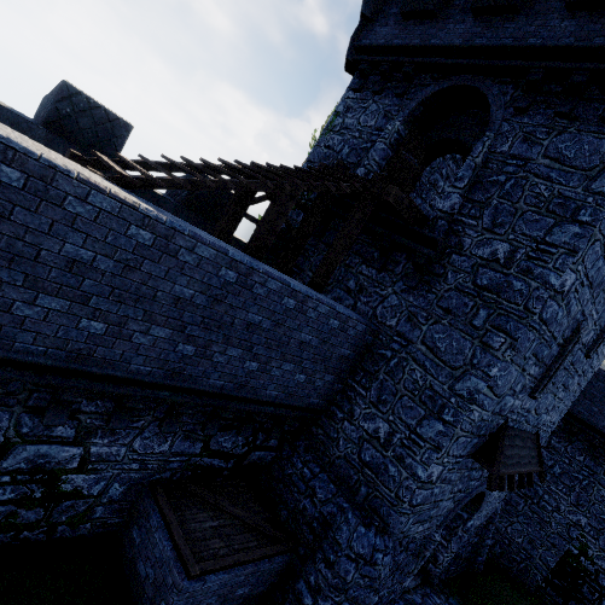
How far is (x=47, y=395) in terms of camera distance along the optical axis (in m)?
6.37

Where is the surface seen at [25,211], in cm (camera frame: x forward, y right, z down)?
(483, -317, -102)

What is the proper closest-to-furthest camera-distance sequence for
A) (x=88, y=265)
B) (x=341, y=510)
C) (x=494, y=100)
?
(x=88, y=265) → (x=341, y=510) → (x=494, y=100)

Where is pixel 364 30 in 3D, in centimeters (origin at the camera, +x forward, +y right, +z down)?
(1358, 215, -907)

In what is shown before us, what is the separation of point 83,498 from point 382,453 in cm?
622

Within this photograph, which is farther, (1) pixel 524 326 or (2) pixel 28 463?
(1) pixel 524 326

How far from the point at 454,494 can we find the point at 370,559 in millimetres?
3452

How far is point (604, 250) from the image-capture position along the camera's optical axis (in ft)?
26.3

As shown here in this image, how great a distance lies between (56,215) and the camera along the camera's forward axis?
5.01 metres

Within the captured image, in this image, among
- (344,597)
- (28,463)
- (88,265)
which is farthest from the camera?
(344,597)

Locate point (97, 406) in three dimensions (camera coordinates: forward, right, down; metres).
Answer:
(6.92, -3.54, 1.84)

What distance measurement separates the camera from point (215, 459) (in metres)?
9.22

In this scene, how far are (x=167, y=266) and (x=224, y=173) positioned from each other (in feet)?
8.75

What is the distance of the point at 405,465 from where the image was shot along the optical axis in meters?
8.32

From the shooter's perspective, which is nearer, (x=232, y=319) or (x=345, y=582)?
(x=232, y=319)

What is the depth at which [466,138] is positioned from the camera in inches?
439

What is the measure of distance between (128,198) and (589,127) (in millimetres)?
9131

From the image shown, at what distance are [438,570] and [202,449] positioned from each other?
33.2 feet

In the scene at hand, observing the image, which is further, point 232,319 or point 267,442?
point 267,442

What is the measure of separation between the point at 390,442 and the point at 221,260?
5.67 metres

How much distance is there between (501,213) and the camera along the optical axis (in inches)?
344

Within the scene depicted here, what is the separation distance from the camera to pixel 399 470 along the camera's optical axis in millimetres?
8371

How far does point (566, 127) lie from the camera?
27.5ft
